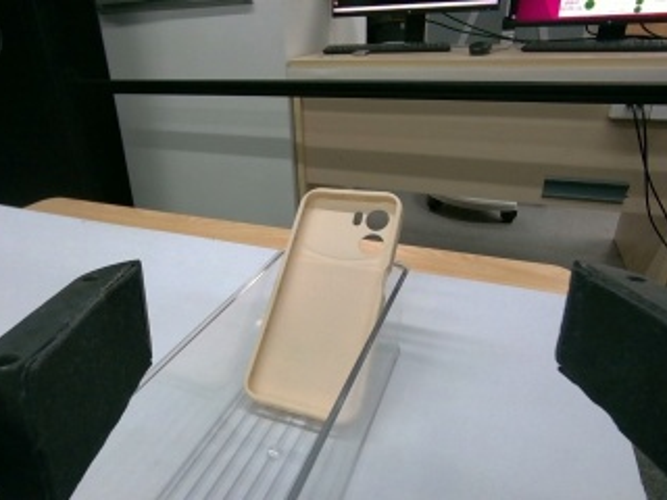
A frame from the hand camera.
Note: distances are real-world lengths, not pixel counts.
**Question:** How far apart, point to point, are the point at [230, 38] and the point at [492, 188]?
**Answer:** 97.6 centimeters.

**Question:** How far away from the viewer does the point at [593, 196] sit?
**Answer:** 133.8 centimeters.

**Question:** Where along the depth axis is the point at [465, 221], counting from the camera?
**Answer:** 209.3 centimeters.

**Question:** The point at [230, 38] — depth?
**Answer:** 146.5 centimeters.

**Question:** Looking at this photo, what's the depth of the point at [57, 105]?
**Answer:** 141.3 centimeters.

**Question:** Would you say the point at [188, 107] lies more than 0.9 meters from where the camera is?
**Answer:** Yes.

